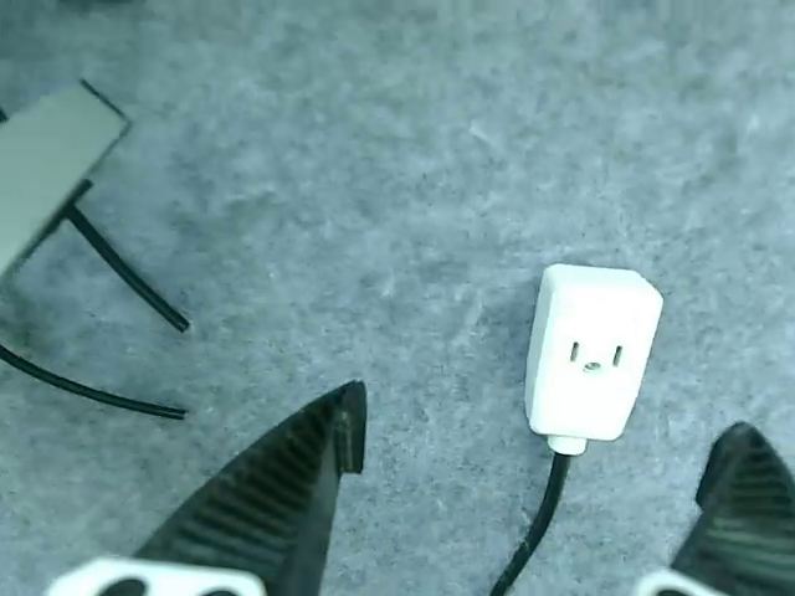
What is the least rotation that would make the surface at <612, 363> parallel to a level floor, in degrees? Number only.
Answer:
0
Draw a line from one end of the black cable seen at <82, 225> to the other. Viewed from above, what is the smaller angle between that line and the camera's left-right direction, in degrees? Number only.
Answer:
52
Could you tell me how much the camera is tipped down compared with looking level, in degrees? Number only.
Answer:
68
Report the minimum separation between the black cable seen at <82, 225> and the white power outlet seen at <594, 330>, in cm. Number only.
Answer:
10.7
